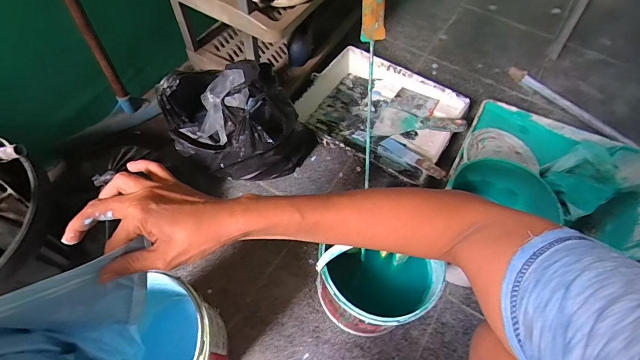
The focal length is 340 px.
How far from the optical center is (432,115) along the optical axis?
2.708 ft

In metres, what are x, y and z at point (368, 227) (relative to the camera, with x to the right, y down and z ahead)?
(0.044, 0.043, 0.303)

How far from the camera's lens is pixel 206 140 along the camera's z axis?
2.017ft

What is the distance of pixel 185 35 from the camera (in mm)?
748

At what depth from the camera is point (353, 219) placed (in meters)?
0.302

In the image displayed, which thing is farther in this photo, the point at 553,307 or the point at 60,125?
the point at 60,125

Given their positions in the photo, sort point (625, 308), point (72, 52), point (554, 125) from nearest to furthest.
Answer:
point (625, 308) → point (72, 52) → point (554, 125)

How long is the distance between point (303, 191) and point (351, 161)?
5.35 inches

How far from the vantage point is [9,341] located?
27.2 cm

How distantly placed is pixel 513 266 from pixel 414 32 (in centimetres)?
101.8

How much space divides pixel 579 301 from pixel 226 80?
1.916 feet

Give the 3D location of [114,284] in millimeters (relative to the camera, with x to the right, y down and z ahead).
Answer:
(-186, 94, 305)

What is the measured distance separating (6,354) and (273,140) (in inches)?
16.42

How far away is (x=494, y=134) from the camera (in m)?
0.775

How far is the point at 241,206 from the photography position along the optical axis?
0.990 feet

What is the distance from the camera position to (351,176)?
760mm

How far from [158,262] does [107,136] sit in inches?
23.50

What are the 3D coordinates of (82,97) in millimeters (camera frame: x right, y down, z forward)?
(-497, -173, 704)

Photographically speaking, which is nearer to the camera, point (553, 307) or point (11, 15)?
point (553, 307)

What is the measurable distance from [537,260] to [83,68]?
831mm

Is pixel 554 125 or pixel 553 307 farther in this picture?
pixel 554 125

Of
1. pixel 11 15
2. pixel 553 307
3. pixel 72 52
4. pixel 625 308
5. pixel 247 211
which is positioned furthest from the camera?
pixel 72 52

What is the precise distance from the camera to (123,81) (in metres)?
0.752
